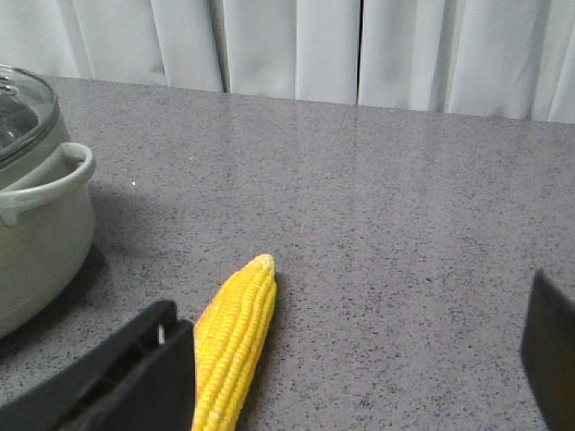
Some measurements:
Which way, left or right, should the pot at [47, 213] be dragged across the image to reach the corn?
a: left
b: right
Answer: b: right
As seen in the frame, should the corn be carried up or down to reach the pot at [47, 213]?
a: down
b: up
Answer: b: up
